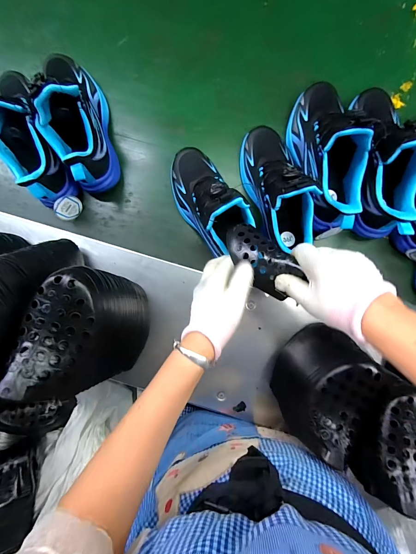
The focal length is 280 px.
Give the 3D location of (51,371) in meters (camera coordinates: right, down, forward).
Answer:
(-0.168, 0.102, 0.300)

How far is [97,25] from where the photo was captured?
0.54 meters

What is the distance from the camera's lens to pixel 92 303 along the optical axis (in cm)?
32.2

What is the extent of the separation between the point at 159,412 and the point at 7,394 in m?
0.15

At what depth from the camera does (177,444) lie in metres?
0.47

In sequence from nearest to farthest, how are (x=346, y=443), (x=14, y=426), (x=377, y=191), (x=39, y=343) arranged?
(x=39, y=343) < (x=346, y=443) < (x=377, y=191) < (x=14, y=426)

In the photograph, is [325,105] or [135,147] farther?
[135,147]

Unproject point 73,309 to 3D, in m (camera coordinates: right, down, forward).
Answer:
(-0.149, 0.037, 0.309)

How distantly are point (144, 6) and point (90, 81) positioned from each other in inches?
7.73

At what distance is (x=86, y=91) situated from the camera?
482 mm

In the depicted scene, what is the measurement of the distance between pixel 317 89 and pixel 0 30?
60.9 cm

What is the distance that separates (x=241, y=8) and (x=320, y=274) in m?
0.55

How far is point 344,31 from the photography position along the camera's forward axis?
529mm

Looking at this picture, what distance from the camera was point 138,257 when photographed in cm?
51.0

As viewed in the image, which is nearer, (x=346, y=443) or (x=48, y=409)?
(x=346, y=443)

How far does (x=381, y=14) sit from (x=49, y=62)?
618 mm

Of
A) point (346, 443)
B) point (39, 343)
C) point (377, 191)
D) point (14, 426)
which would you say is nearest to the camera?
point (39, 343)

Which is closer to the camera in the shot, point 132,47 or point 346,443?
point 346,443

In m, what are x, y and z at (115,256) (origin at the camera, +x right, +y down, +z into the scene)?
(-0.171, -0.038, 0.511)

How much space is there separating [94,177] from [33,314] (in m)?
0.27

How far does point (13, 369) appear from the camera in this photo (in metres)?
0.28

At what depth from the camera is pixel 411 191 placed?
0.44 m

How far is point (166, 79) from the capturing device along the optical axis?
0.53 meters
